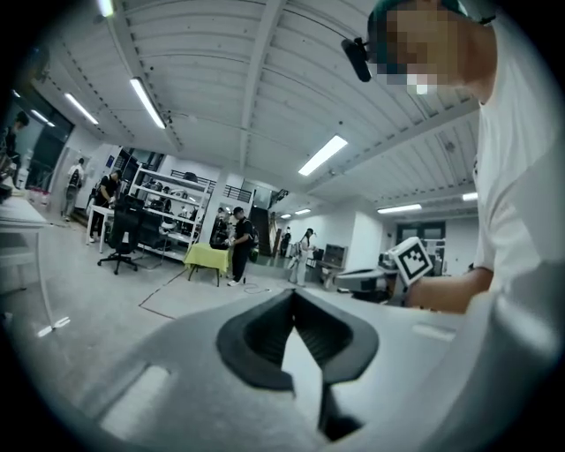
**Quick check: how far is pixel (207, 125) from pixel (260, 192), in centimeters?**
roughly 363.5 cm

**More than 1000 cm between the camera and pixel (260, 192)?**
no

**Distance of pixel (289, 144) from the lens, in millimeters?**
2369 mm from the camera.

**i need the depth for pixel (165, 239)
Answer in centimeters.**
Pixel (165, 239) sits about 215.2 cm away.

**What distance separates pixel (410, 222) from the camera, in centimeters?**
Its depth is about 391.9 cm.

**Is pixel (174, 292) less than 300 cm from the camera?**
yes

